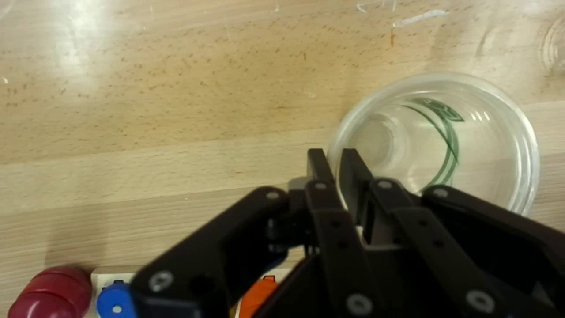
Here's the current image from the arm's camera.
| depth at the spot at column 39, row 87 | 256 mm |
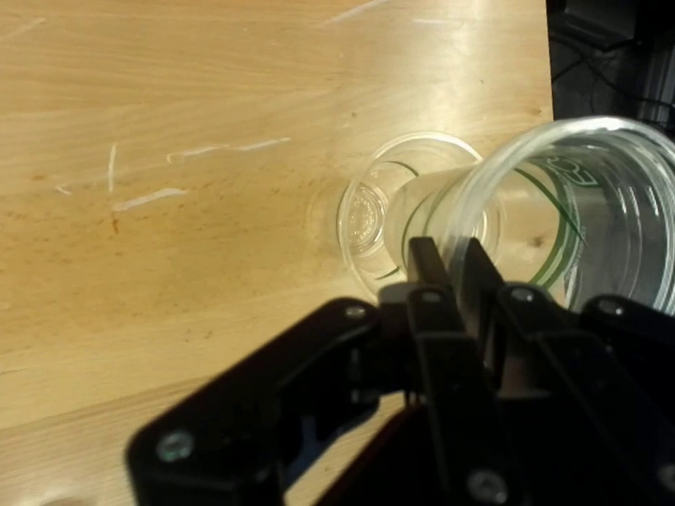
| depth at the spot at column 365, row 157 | 362 mm |
